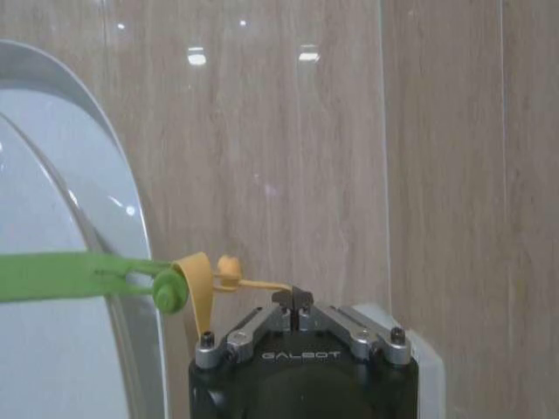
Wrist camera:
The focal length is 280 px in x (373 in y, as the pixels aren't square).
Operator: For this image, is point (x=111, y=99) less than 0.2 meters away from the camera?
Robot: No.
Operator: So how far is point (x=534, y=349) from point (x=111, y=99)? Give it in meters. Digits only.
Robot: 0.642
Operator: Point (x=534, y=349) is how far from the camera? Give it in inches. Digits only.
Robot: 11.4
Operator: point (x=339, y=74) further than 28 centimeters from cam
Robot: Yes.
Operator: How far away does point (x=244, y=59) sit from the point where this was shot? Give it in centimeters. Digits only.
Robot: 51.0
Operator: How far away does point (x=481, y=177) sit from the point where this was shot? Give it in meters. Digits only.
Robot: 0.352
